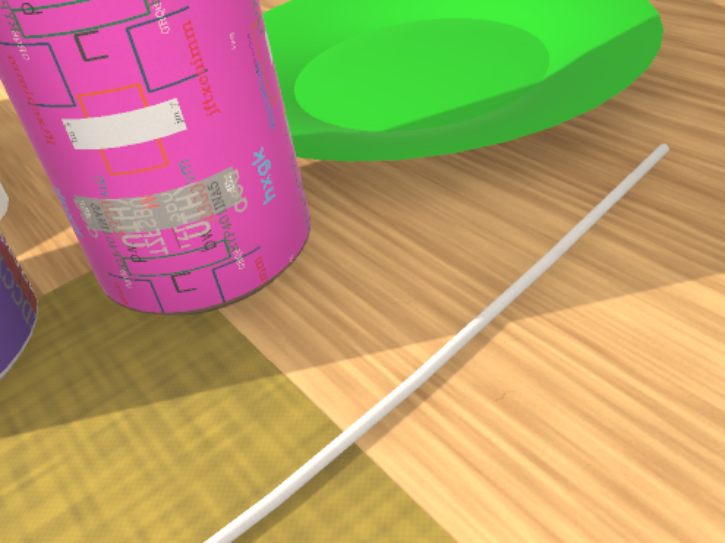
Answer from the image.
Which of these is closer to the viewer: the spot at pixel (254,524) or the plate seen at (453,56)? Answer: spot at pixel (254,524)
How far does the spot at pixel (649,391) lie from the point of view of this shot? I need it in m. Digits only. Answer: 0.162
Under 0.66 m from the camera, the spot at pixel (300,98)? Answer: Yes.
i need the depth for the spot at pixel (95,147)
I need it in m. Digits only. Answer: 0.167
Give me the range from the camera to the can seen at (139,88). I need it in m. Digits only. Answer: 0.159
